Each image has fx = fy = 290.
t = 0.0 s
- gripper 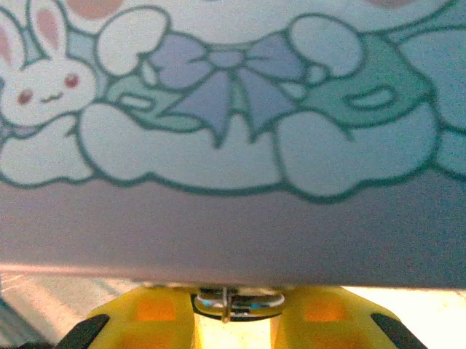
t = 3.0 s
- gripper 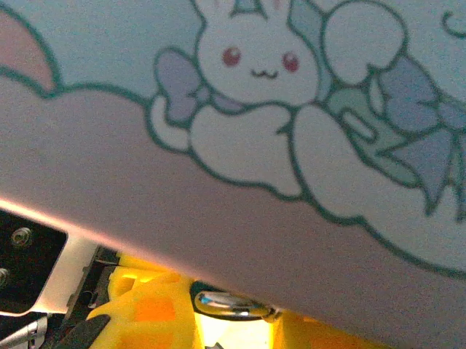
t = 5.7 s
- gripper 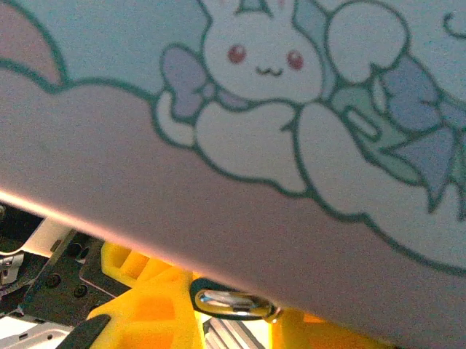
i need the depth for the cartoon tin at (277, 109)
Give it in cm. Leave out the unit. 5.1
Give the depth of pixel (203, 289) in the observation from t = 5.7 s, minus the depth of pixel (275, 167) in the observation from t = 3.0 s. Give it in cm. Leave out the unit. 2.2
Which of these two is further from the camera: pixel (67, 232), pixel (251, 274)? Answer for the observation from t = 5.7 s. pixel (67, 232)
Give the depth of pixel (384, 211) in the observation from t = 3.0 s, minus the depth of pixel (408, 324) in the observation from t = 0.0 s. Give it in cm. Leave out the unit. -9.9
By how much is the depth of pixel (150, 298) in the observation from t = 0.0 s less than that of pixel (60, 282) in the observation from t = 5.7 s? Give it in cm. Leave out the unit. 6.6
